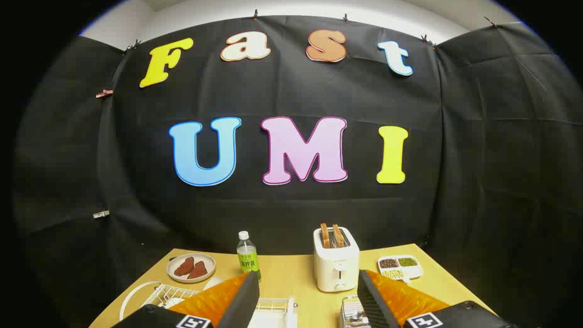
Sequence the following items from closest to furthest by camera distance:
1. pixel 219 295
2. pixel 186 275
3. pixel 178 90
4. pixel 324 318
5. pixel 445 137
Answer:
pixel 219 295, pixel 324 318, pixel 186 275, pixel 178 90, pixel 445 137

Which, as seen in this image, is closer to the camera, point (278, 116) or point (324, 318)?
point (324, 318)

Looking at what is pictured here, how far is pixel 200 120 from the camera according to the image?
30.72 inches

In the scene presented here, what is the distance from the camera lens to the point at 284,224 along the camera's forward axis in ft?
2.65

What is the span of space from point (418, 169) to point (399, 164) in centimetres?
11.9

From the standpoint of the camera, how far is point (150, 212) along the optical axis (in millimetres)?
787

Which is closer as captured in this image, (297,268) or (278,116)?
(297,268)

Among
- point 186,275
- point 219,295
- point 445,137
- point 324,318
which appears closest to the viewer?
point 219,295

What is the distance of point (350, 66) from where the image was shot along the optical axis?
0.84 metres

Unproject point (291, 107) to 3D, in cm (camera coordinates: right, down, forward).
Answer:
(-0.5, -26.5, 80.9)

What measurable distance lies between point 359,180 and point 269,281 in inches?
22.90

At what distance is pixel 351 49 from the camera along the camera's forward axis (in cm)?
84.5

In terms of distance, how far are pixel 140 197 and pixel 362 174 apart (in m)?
1.03

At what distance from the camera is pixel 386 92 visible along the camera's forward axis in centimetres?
85.4

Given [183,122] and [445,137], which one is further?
[445,137]

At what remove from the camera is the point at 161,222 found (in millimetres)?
792

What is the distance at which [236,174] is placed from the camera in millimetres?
793

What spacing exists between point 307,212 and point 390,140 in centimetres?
52.6

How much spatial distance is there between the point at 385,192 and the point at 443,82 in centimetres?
87.0

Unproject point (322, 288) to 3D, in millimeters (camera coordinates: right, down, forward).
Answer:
(81, 406, 479)

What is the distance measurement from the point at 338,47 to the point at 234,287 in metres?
1.08

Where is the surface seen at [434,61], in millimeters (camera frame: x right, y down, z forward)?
(843, -786, 888)

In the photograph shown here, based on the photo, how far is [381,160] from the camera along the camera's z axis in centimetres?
84.7
